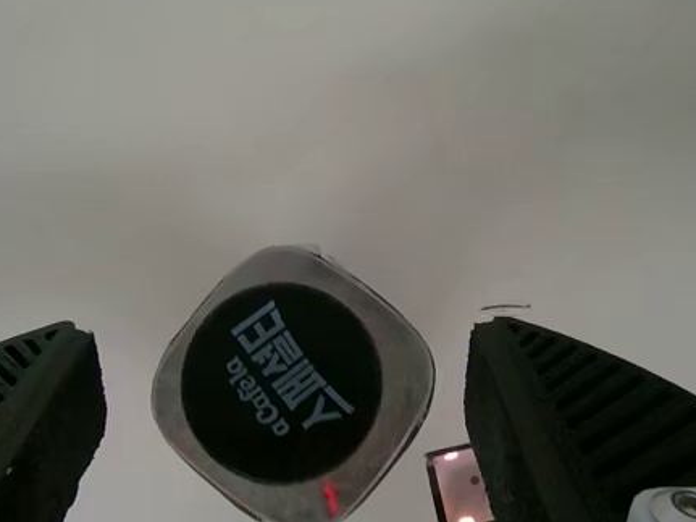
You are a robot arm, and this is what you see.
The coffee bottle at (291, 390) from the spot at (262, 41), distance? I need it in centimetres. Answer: 23.8 cm
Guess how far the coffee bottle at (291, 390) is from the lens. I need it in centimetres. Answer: 11.7 cm
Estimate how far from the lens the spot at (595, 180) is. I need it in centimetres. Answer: 30.3 cm
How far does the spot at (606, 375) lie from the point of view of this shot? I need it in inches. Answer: 3.9 in
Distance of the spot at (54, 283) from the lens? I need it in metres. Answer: 0.286 m
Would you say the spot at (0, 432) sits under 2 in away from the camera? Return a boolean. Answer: false
